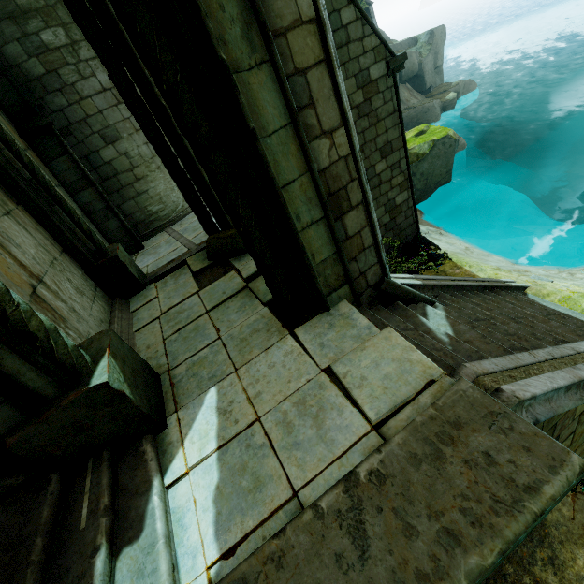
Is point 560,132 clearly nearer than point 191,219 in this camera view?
No

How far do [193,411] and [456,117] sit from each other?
33.6 m

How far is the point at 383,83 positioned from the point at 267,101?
6273 millimetres

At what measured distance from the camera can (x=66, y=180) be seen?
322 inches

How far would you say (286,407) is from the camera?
2938mm

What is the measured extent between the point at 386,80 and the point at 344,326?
6.89 metres

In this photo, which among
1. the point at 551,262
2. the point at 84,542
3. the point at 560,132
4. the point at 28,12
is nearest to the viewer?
the point at 84,542

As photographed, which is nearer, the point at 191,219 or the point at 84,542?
the point at 84,542

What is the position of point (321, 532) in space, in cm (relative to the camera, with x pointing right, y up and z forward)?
(20, -165, 205)

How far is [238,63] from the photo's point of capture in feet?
7.81

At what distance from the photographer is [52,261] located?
16.2 ft

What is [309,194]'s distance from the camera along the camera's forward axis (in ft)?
10.2

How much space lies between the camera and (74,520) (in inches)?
101

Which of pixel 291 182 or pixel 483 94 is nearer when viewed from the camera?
pixel 291 182

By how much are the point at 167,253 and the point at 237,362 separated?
5.59 meters

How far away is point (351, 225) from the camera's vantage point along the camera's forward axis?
11.7ft

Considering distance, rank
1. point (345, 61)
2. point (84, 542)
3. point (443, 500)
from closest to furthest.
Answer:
point (443, 500), point (84, 542), point (345, 61)

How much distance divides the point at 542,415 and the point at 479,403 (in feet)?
2.31

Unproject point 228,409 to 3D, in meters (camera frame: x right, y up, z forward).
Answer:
(-0.67, -1.25, 3.19)

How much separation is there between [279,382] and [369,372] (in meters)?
0.97

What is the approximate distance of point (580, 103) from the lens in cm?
3092

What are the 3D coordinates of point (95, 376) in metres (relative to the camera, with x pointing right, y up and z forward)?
(-1.90, -0.82, 2.90)

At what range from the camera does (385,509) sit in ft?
6.63
